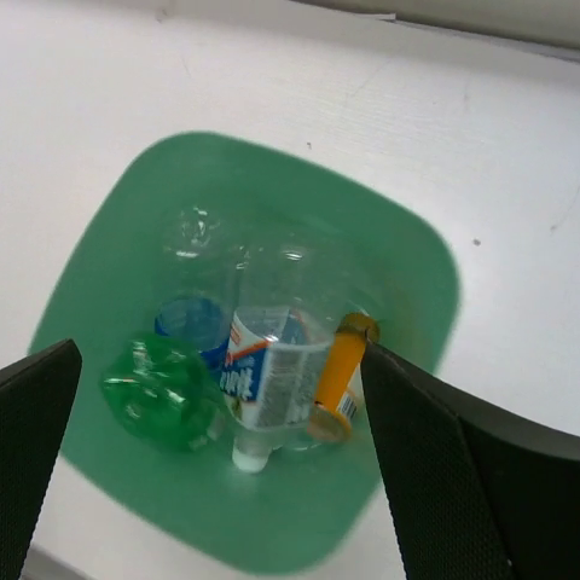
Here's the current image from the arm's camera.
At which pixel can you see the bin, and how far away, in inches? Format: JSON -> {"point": [132, 242], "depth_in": 12.7}
